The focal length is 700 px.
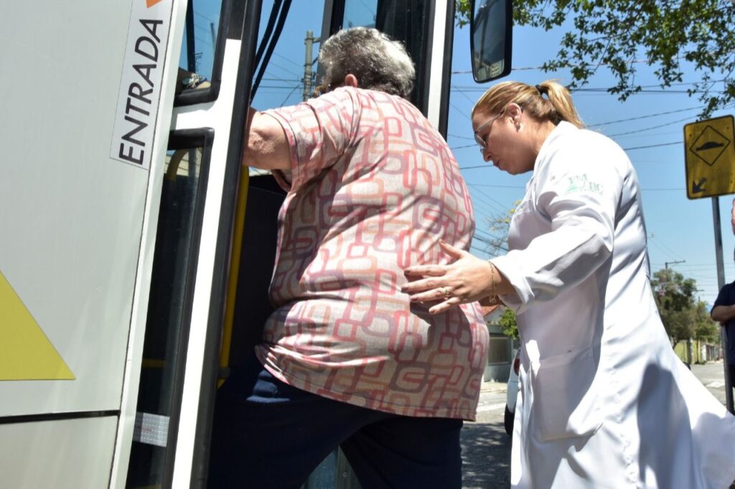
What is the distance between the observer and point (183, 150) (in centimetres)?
155

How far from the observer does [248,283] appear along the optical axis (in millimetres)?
2135

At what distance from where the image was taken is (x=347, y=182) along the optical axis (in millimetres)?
1673

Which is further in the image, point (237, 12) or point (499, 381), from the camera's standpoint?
point (499, 381)

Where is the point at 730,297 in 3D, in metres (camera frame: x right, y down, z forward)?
(3.08, 0.45, 5.98)

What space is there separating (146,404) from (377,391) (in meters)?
0.50

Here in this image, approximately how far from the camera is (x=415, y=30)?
2615 millimetres

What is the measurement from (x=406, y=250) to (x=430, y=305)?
0.45 feet

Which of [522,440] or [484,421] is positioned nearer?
[522,440]

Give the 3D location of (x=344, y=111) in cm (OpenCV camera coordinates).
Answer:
(-5, -32, 167)

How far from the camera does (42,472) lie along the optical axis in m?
1.26

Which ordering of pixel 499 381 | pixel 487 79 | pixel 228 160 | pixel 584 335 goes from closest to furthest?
pixel 228 160 → pixel 584 335 → pixel 487 79 → pixel 499 381

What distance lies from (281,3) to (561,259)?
3.98 feet

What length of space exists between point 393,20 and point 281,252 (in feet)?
4.26

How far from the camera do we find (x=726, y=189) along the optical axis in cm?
506

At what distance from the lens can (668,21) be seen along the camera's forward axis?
6.85 m

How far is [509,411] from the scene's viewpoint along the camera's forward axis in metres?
7.77

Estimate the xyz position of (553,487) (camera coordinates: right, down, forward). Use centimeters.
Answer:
(47, 61, 177)

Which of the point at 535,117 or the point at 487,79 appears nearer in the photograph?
the point at 535,117

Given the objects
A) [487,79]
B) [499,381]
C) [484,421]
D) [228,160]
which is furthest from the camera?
[499,381]

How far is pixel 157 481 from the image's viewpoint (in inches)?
57.4

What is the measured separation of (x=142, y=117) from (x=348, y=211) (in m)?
0.50

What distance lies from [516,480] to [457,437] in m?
0.22
